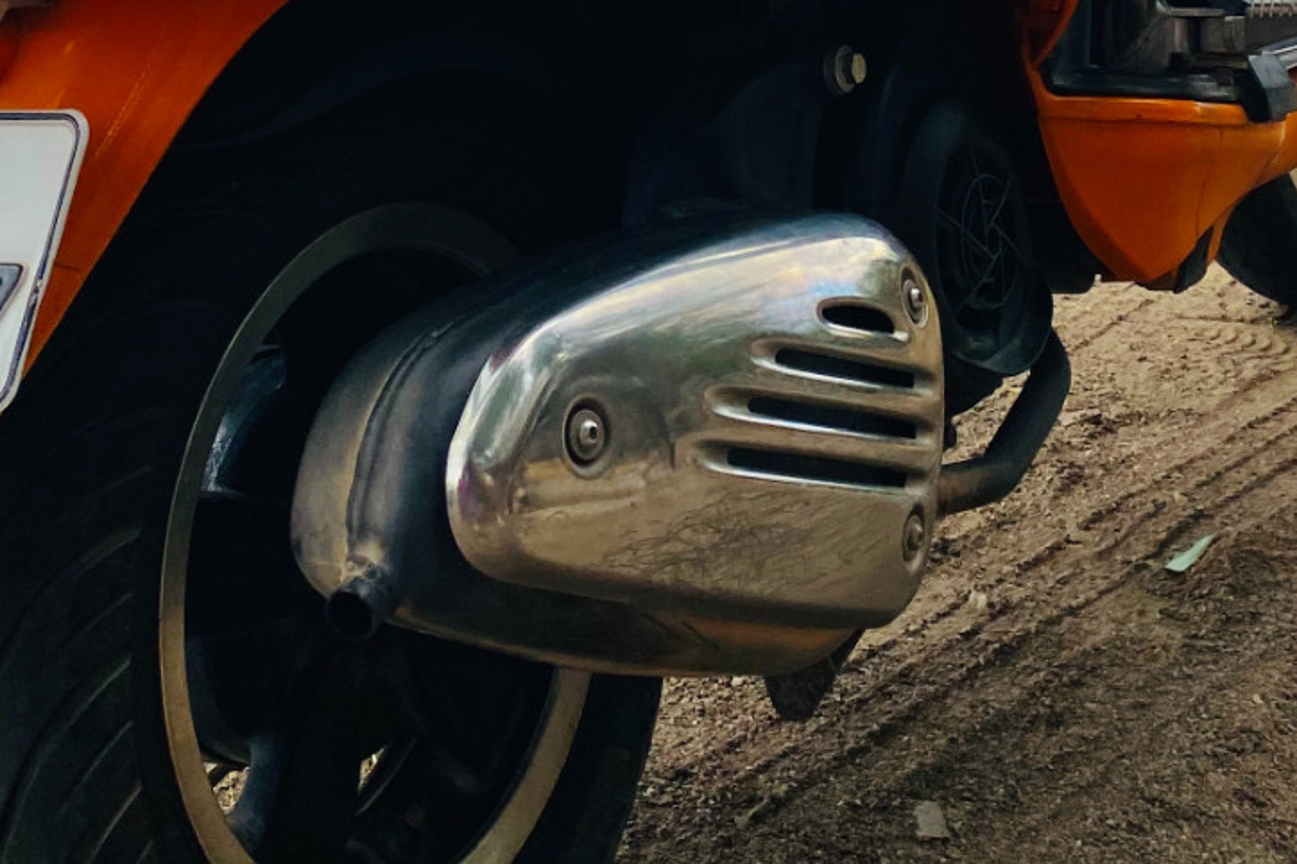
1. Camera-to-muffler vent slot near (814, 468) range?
132 centimetres
